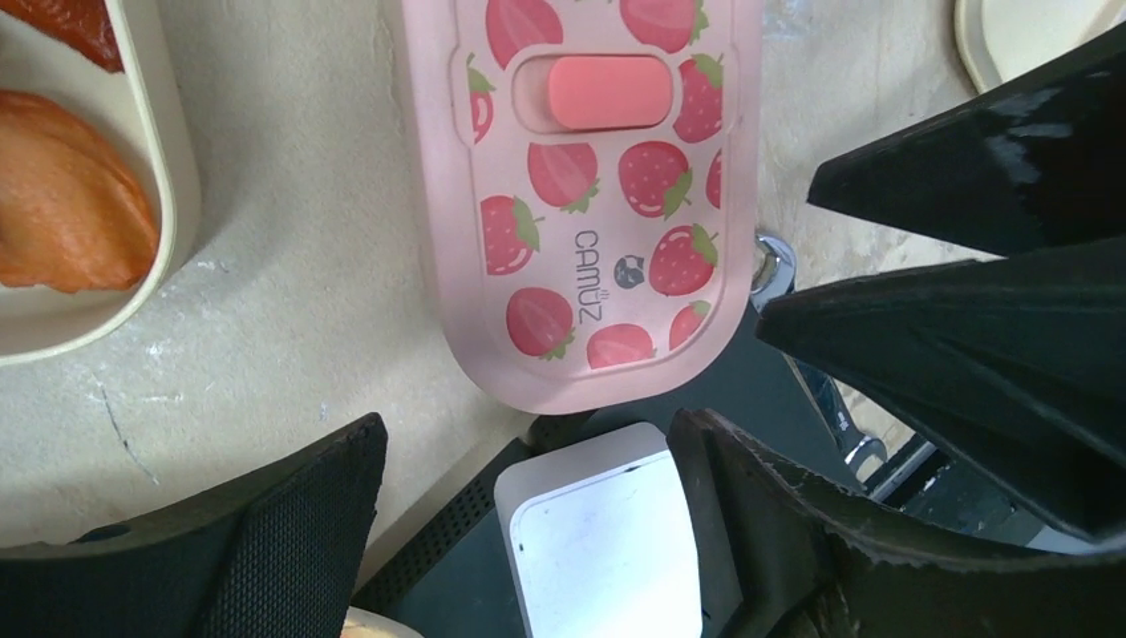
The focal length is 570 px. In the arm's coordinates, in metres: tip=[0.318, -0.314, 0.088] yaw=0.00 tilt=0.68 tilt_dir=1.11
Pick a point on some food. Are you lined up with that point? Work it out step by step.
Food: pixel (80, 235)
Where the gripper would land if it went straight down: (516, 386)
Error right in the picture ≈ -0.108 m
Error up in the picture ≈ 0.046 m
Picture right, in the arm's axes = (cos(yaw), sin(yaw)) = (cos(0.00), sin(0.00)) = (1.000, 0.000)
Picture up, in the arm's axes = (-sin(yaw), cos(yaw)) = (0.000, 1.000)
Move = error right × picture right + error up × picture up = -0.108 × (1.000, 0.000) + 0.046 × (0.000, 1.000) = (-0.108, 0.046) m
Target = tip + move = (0.318, -0.314) + (-0.108, 0.046) = (0.210, -0.268) m
Length of the move = √((-0.108)² + 0.046²) = 0.117 m
Lined up (within 0.02 m)? 0.117 ≥ 0.02, so no
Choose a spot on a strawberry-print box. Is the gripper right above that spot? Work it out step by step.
Strawberry-print box: pixel (588, 225)
Where the gripper would land if it went straight down: (516, 386)
Error right in the picture ≈ 0.021 m
Error up in the picture ≈ 0.048 m
Picture right, in the arm's axes = (cos(yaw), sin(yaw)) = (cos(0.00), sin(0.00)) = (1.000, 0.000)
Picture up, in the arm's axes = (-sin(yaw), cos(yaw)) = (0.000, 1.000)
Move = error right × picture right + error up × picture up = 0.021 × (1.000, 0.000) + 0.048 × (0.000, 1.000) = (0.021, 0.048) m
Target = tip + move = (0.318, -0.314) + (0.021, 0.048) = (0.339, -0.266) m
Length of the move = √(0.021² + 0.048²) = 0.052 m
Lined up (within 0.02 m)? 0.052 ≥ 0.02, so no
